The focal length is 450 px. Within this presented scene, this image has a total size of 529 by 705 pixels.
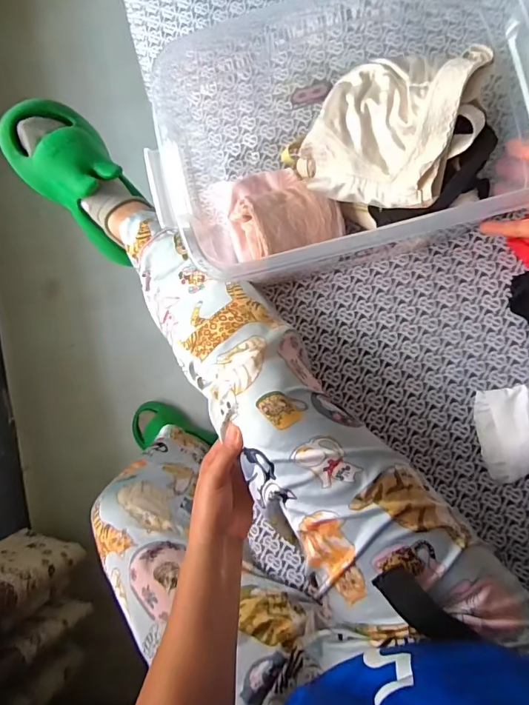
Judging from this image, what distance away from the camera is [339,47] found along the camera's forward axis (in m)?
0.565

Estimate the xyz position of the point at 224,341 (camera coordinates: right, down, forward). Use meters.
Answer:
(-0.041, -0.011, 0.458)

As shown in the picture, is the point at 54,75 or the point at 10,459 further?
the point at 54,75

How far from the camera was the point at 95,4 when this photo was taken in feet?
3.997

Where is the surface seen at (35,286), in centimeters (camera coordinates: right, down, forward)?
(-56.4, -16.2, 110.1)

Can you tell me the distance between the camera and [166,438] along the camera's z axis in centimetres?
87.4

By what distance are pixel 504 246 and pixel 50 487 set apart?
3.520 feet

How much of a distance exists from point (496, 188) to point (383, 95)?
152 millimetres

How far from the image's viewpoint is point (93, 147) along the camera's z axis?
61.2cm

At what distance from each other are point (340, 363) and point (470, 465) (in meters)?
0.193

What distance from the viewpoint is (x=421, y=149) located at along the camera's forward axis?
0.427m

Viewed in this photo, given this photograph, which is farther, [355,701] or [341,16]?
[341,16]

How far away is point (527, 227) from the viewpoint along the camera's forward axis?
417 millimetres

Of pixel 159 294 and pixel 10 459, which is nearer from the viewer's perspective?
pixel 159 294

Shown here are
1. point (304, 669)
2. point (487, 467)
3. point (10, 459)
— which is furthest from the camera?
point (10, 459)

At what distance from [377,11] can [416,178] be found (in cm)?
29.4

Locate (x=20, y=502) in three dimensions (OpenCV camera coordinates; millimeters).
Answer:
(-586, 360, 1070)

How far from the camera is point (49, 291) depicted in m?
1.104

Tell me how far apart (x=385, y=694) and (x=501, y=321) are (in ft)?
1.309

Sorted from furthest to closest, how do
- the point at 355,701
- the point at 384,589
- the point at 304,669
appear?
1. the point at 304,669
2. the point at 384,589
3. the point at 355,701

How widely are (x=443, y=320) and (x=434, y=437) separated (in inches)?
5.49

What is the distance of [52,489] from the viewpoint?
42.40 inches

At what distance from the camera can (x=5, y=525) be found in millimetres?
1010
